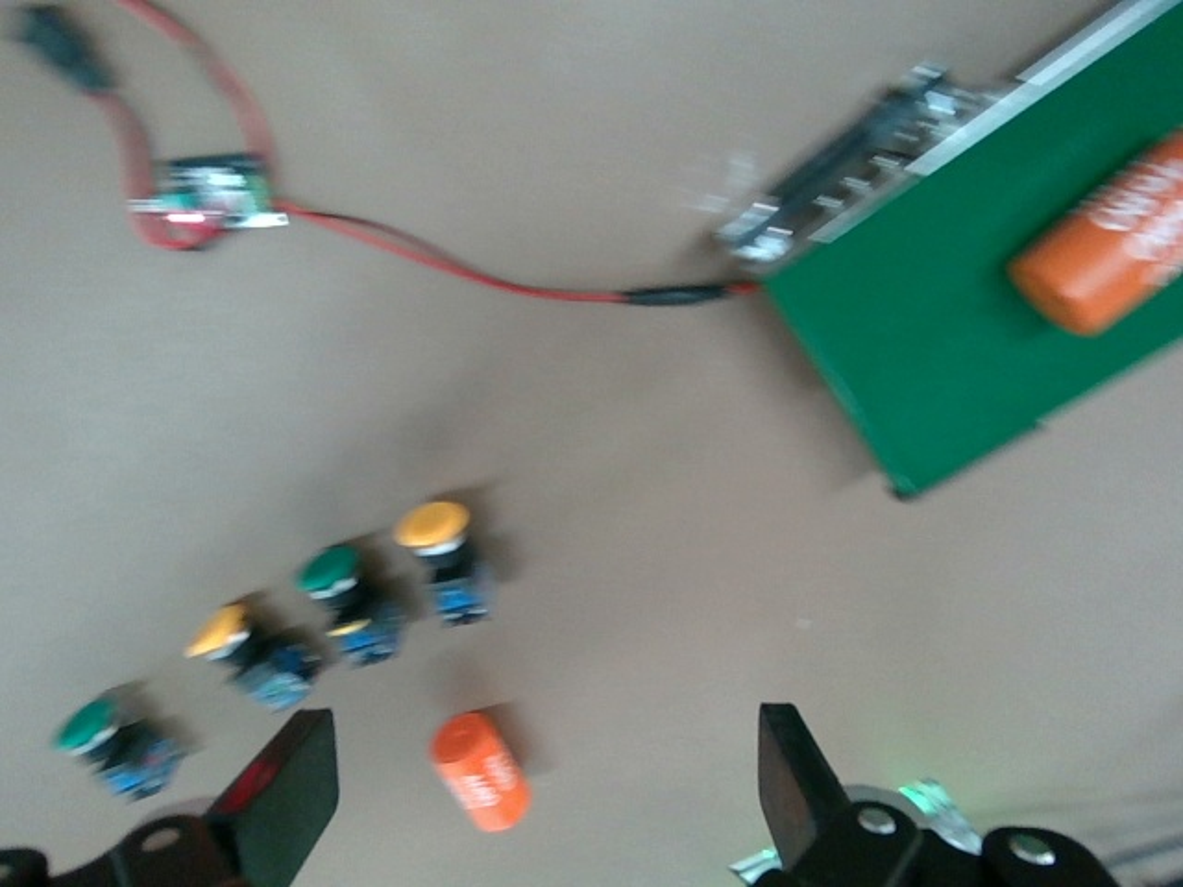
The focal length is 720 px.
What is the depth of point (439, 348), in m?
0.412
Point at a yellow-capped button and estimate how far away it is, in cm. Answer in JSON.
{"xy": [444, 560], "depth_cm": 43.8}
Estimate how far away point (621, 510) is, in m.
0.462
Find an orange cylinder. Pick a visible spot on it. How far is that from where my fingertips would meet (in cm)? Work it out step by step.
Where the fingertips would meet: at (552, 722), depth: about 16.4 cm
Orange cylinder: at (481, 771), depth: about 51.1 cm
Ahead = object depth - fingertip depth = 51.1 - 16.4 = 34.7 cm
Right of the fingertips: about -7.3 cm
Down from the fingertips: about 16.7 cm
Total distance = sqrt(ahead^2 + right^2 + down^2) = sqrt(34.7^2 + (-7.3)^2 + 16.7^2) = 39.2 cm
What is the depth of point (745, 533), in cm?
47.2
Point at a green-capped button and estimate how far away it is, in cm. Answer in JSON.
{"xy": [352, 601], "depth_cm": 46.2}
